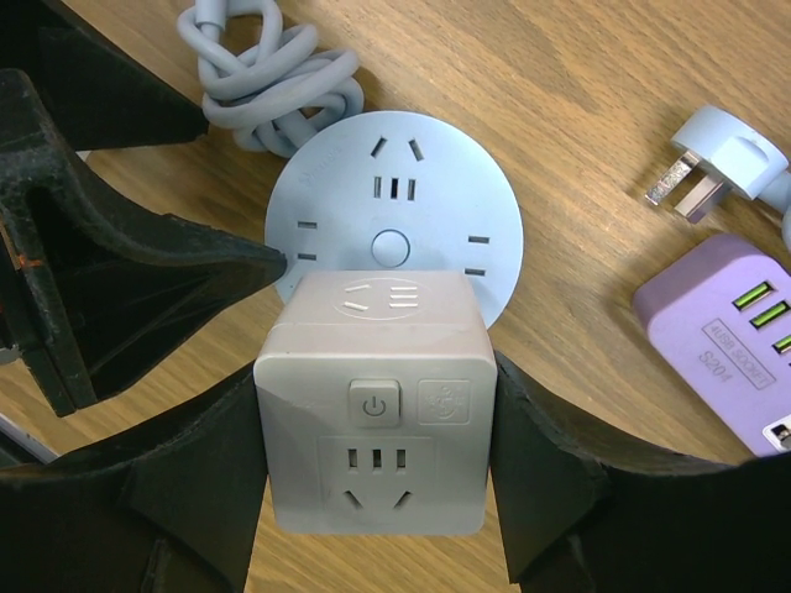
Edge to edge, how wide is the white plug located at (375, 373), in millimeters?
57
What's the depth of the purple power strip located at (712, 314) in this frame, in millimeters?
174
